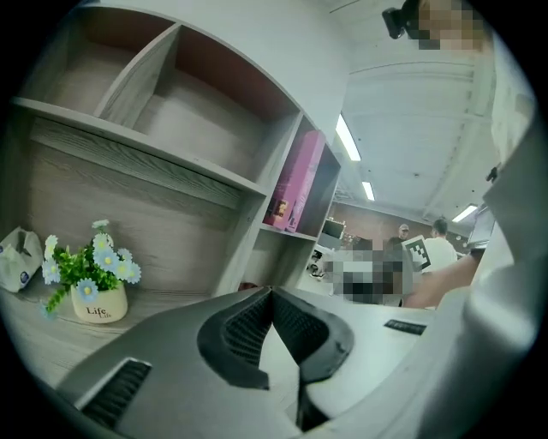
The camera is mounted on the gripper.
Q1. Is it point 169,222 or point 237,149 that's farther from the camera? Answer in JSON.
A1. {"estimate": "point 237,149"}

Q2. From where the camera sits, does point 376,233 lie nearer than point 203,105? Answer in JSON.
A2. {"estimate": false}

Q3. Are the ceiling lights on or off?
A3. The ceiling lights are on.

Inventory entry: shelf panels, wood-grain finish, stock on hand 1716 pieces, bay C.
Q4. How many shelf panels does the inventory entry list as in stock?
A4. 1716 pieces

Q5. Is it the case that point 164,277 is closer to the camera than point 177,163? Answer in JSON.
A5. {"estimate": false}

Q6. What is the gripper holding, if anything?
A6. Nothing

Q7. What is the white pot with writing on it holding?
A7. Flowers

Q8. Find the distance between the spot at 294,183 and the camera. (Unit: millimetres) Roughly is fine. Answer in JSON.
A8. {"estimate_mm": 277}

